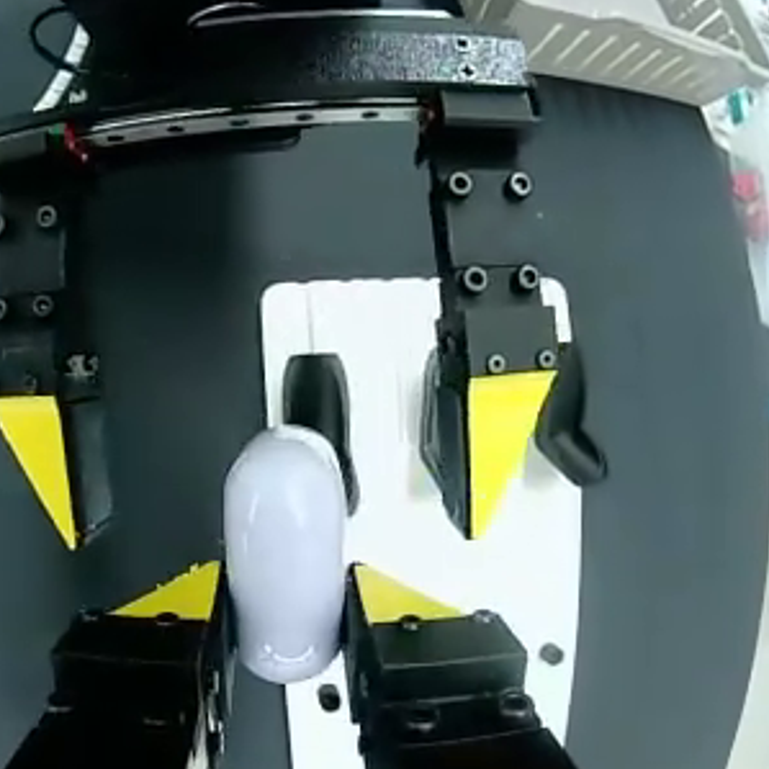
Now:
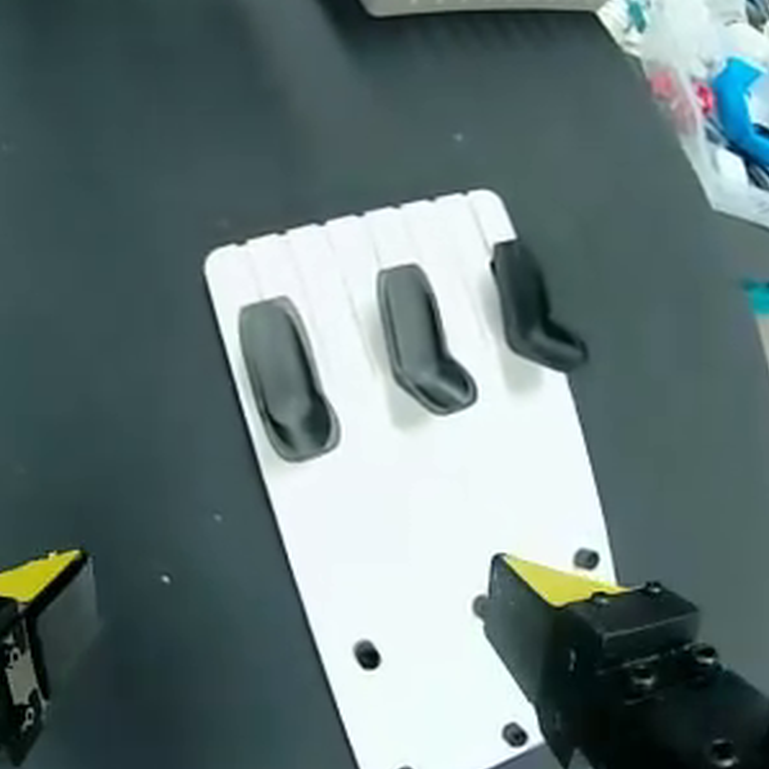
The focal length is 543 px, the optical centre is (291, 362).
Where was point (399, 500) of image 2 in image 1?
[396, 567]
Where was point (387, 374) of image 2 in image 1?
[413, 446]
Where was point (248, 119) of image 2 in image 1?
[336, 152]
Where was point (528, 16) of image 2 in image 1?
[636, 100]
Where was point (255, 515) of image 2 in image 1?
hidden
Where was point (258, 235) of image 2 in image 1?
[321, 278]
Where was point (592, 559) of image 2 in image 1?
[557, 655]
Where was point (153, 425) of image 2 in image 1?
[178, 444]
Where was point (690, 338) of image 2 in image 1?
[707, 463]
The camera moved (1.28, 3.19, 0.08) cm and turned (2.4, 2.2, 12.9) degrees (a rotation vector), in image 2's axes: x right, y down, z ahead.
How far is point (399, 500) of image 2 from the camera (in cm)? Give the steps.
Same point in image 1: (396, 567)
Lens distortion: too large to triangulate
Depth ≈ 23.9 cm
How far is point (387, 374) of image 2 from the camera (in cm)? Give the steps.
Same point in image 1: (413, 446)
Lens distortion: small
Corrected for the turn = (413, 446) rotated by (-2.4, -2.2, -12.9) degrees = (410, 441)
Disparity in y = 441 - 374 = 67 px
Pixels from centre = 441 - 362 = 79 px
Depth = (focal length × move down - pixels from centre × move ahead) / disparity = (543 × 3.19 - 79 × 0.08) / 67 = (1732.17 - 6.32) / 67 = 1725.85 / 67 = 25.8 cm
